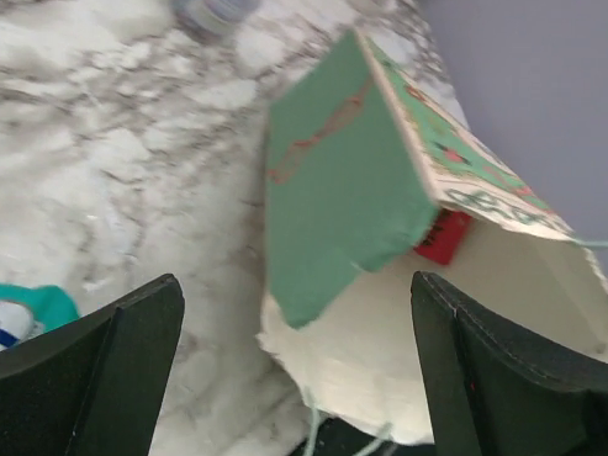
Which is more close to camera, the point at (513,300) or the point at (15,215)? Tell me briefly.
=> The point at (15,215) is nearer.
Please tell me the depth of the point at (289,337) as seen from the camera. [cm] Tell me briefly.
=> Depth: 30.0 centimeters.
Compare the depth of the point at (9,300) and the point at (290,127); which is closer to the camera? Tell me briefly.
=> The point at (9,300) is the nearer one.
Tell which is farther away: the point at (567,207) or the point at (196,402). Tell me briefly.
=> the point at (567,207)
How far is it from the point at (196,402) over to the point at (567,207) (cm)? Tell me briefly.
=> About 63.5 centimeters.
